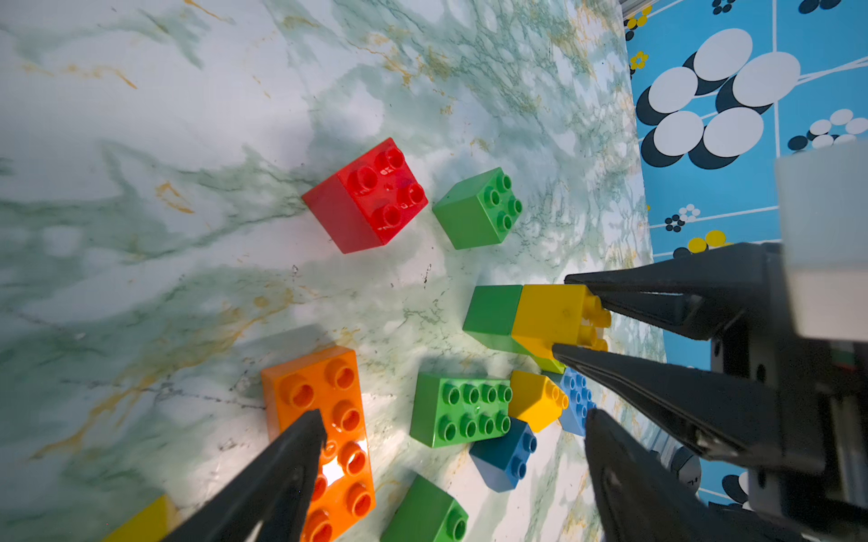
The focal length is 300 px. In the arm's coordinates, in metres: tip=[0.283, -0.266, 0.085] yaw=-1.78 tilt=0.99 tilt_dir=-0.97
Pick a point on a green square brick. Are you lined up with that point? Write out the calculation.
Green square brick: at (429, 518)
Going straight down, the gripper lands at: (362, 396)
Offset right in the picture ≈ 0.039 m
Offset up in the picture ≈ -0.058 m
Picture right, in the arm's axes = (cos(yaw), sin(yaw)) = (cos(-1.78), sin(-1.78)) = (-0.208, -0.978)
Picture up, in the arm's axes = (-sin(yaw), cos(yaw)) = (0.978, -0.208)
Move = offset right × picture right + offset up × picture up = 0.039 × (-0.208, -0.978) + (-0.058) × (0.978, -0.208) = (-0.065, -0.026) m
New position = tip + move = (0.283, -0.266) + (-0.065, -0.026) = (0.218, -0.292) m
Distance to move = √((-0.065)² + (-0.026)²) = 0.070 m
Lined up (within 0.02 m)? 0.070 ≥ 0.02, so no
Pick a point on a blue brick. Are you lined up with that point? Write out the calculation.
Blue brick: at (502, 454)
Going straight down, the gripper lands at: (362, 396)
Offset right in the picture ≈ 0.095 m
Offset up in the picture ≈ -0.047 m
Picture right, in the arm's axes = (cos(yaw), sin(yaw)) = (cos(-1.78), sin(-1.78)) = (-0.208, -0.978)
Picture up, in the arm's axes = (-sin(yaw), cos(yaw)) = (0.978, -0.208)
Move = offset right × picture right + offset up × picture up = 0.095 × (-0.208, -0.978) + (-0.047) × (0.978, -0.208) = (-0.066, -0.083) m
New position = tip + move = (0.283, -0.266) + (-0.066, -0.083) = (0.217, -0.349) m
Distance to move = √((-0.066)² + (-0.083)²) = 0.106 m
Lined up (within 0.02 m)? 0.106 ≥ 0.02, so no
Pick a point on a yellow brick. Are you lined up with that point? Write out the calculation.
Yellow brick: at (538, 405)
Going straight down, the gripper lands at: (362, 396)
Offset right in the picture ≈ 0.132 m
Offset up in the picture ≈ -0.026 m
Picture right, in the arm's axes = (cos(yaw), sin(yaw)) = (cos(-1.78), sin(-1.78)) = (-0.208, -0.978)
Picture up, in the arm's axes = (-sin(yaw), cos(yaw)) = (0.978, -0.208)
Move = offset right × picture right + offset up × picture up = 0.132 × (-0.208, -0.978) + (-0.026) × (0.978, -0.208) = (-0.053, -0.124) m
New position = tip + move = (0.283, -0.266) + (-0.053, -0.124) = (0.230, -0.390) m
Distance to move = √((-0.053)² + (-0.124)²) = 0.135 m
Lined up (within 0.02 m)? 0.135 ≥ 0.02, so no
